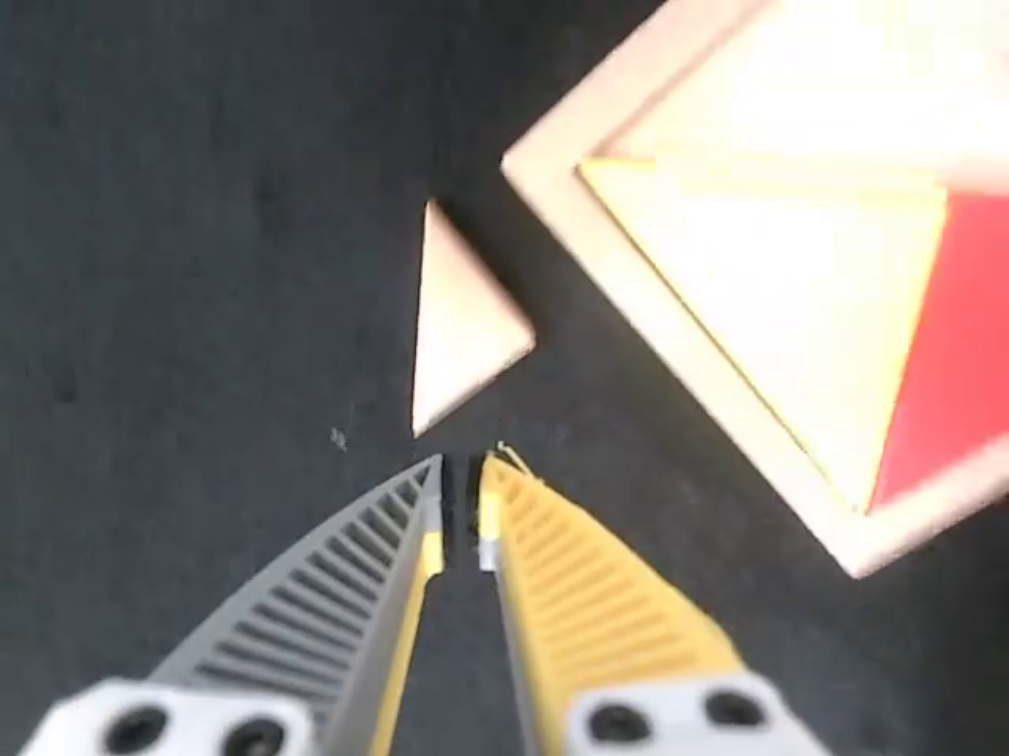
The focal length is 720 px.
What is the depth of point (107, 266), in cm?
16.6
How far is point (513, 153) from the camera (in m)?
0.145
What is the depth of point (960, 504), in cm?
16.4
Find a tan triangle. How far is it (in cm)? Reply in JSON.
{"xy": [459, 323], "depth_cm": 15.7}
